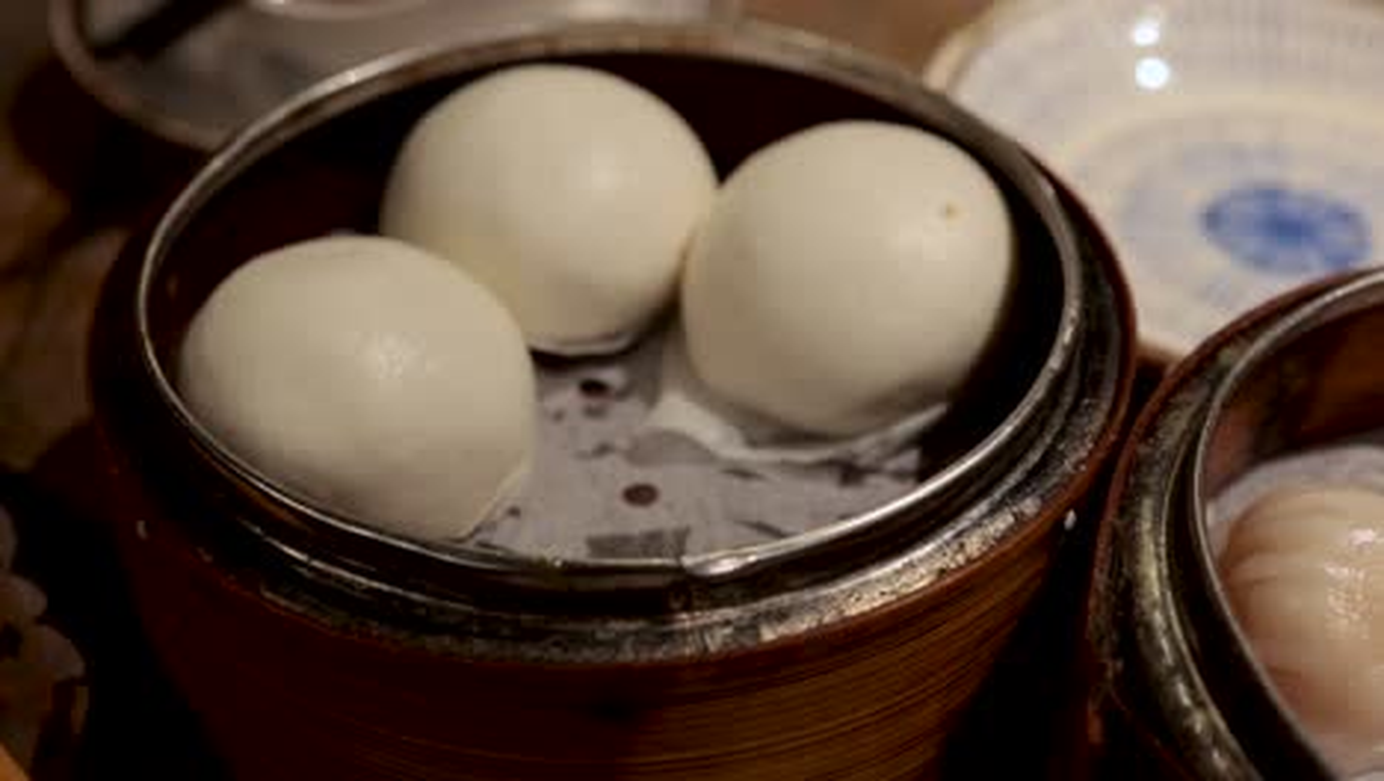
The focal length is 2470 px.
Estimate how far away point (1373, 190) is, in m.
0.563
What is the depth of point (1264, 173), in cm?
57.1
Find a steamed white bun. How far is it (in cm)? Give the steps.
Position in the image: (365, 383)
Edge pixels: (199, 312), (530, 451)
Apparent span = √((530 − 199)² + (451 − 312)²) = 359 px
True span ≈ 5.7 cm
Distance from the camera = focal length × true span / apparent span = 2470 × 5.7 / 359 = 39.2 cm
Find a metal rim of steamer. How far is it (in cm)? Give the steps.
Position in the image: (728, 575)
Edge pixels: (143, 335), (1119, 380)
Apparent span = √((1119 − 143)² + (380 − 335)²) = 977 px
True span ≈ 15.3 cm
Distance from the camera = focal length × true span / apparent span = 2470 × 15.3 / 977 = 38.7 cm
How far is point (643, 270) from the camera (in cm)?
42.7
